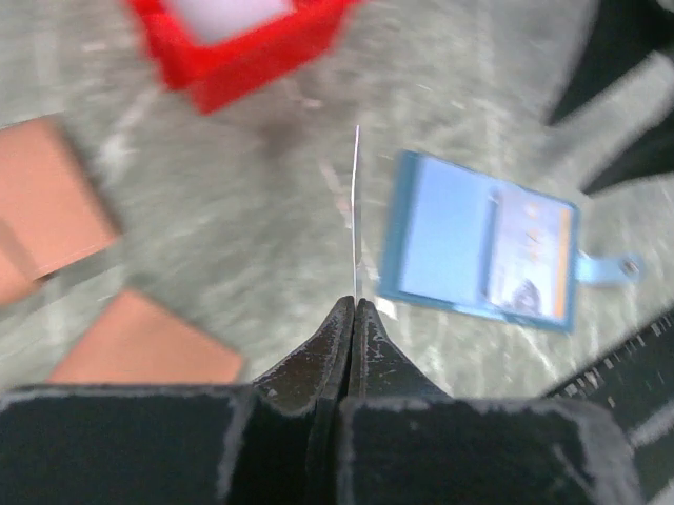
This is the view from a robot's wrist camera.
* **depth reading for the surface at x=102, y=56 (millimetres):** 273
* **3D dist the surface at x=665, y=155 to the surface at x=409, y=195 (millimetres):** 152
* **which nearer the surface at x=665, y=155 vs the surface at x=409, y=195:** surface at x=665, y=155
* **depth at the surface at x=571, y=121 (millimetres):** 362
* **depth of the surface at x=414, y=283 (millimetres):** 295
* **estimated depth of the surface at x=286, y=396 (millimetres):** 74
* **the surface at x=551, y=159 z distance from camera (millimetres):** 351
